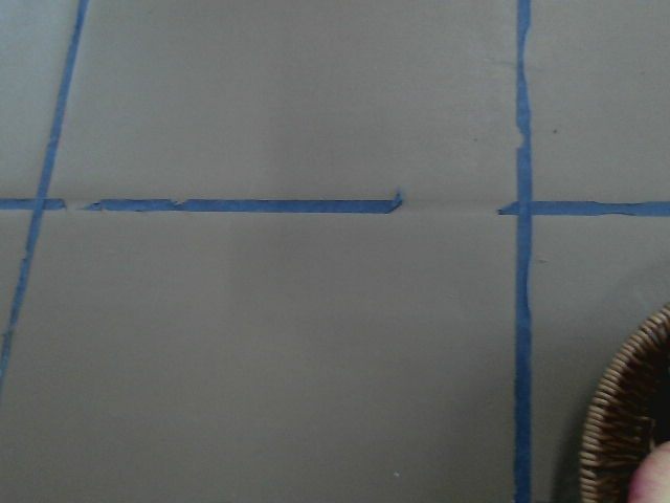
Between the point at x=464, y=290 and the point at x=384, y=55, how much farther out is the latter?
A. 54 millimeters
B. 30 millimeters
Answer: A. 54 millimeters
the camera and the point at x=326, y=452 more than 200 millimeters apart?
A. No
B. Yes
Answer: B. Yes
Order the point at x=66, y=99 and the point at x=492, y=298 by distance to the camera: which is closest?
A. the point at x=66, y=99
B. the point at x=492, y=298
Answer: B. the point at x=492, y=298
